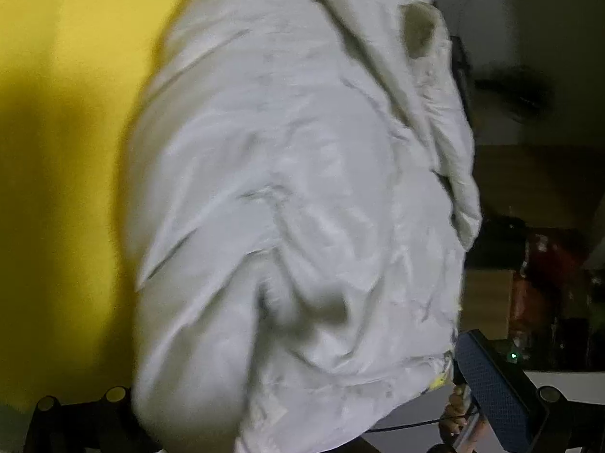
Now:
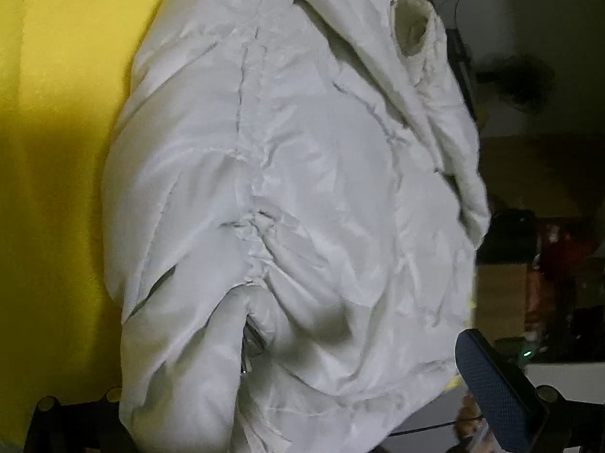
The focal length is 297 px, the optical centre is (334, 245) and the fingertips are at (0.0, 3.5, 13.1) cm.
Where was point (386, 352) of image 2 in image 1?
[379, 338]
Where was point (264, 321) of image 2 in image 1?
[271, 290]
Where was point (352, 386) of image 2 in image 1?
[347, 366]
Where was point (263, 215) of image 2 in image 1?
[279, 191]
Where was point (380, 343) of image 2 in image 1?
[374, 329]
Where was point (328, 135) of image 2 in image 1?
[338, 125]
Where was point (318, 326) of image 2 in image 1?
[318, 303]
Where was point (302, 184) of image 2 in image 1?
[314, 167]
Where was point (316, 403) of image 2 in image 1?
[312, 382]
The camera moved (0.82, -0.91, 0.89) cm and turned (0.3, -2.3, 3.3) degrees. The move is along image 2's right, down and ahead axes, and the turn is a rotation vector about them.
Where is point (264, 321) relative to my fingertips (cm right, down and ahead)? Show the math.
In image 1: (271, 290)
Lens distortion: small
Corrected for the turn = (271, 290) rotated by (-0.3, 2.3, -3.3) degrees = (286, 294)
Disparity in y = 294 - 321 = -27 px
Pixels from centre = 294 - 245 = 49 px
Depth = (focal length * move down - pixels from centre * move ahead) / disparity = (297 * (-0.91) - 49 * 0.89) / (-27) = (-270.27 - 43.61) / (-27) = -313.88 / (-27) = 11.6 cm
Right of the camera ~ -2.9 cm
Down from the camera ~ 3.1 cm
From the fingertips = (right, down, depth) - fingertips = (-2.9, 3.1, 11.6) - (0.0, 3.5, 13.1) = (-2.9, -0.4, -1.5) cm
Would the fingertips close on that exact spot? maybe
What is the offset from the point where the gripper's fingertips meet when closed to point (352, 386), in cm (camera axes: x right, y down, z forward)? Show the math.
In image 1: (347, 366)
Lens distortion: too large to triangulate
Depth by eye ~ 15.8 cm
Right of the camera ~ 1.0 cm
Down from the camera ~ 8.1 cm
From the fingertips = (right, down, depth) - fingertips = (1.0, 8.1, 15.8) - (0.0, 3.5, 13.1) = (1.0, 4.6, 2.7) cm
Would the fingertips close on that exact spot? no
